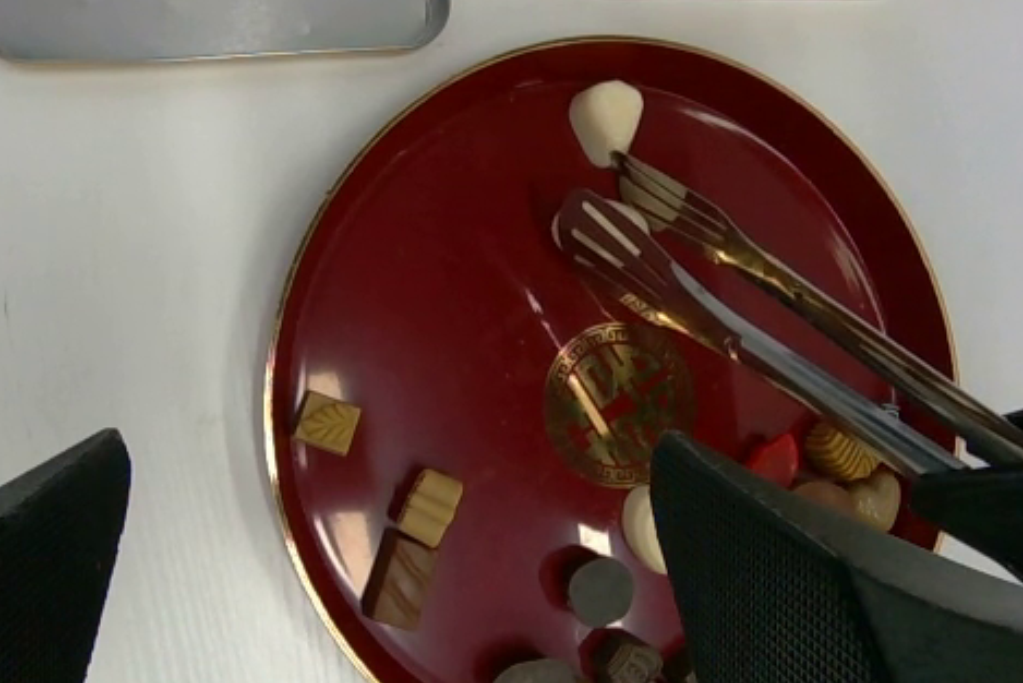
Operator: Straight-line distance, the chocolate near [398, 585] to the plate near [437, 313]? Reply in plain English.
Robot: Roughly 10.8 centimeters in a straight line.
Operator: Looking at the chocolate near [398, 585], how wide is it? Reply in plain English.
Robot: Just about 2.1 centimeters.
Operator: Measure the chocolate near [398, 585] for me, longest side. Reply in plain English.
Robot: Approximately 3.2 centimeters.
